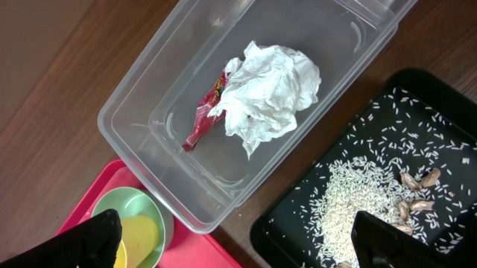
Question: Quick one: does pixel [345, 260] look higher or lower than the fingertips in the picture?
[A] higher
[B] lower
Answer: B

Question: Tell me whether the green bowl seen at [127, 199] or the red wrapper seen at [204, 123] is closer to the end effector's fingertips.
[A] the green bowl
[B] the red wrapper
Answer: B

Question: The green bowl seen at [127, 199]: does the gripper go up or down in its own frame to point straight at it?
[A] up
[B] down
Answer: B

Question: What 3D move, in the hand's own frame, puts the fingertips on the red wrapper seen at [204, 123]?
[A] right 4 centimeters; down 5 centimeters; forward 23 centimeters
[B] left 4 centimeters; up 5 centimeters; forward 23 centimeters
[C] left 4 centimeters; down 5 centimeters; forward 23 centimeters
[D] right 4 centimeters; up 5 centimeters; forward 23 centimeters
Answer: C

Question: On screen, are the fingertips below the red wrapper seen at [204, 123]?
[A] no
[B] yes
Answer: B

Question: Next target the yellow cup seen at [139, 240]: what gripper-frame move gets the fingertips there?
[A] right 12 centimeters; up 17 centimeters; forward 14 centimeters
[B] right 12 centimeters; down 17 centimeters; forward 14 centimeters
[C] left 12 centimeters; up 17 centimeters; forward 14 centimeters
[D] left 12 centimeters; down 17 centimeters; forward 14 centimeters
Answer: D

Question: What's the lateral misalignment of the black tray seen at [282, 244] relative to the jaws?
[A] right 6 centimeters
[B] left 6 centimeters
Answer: A

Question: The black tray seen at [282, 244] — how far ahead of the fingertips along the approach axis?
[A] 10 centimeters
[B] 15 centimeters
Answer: B

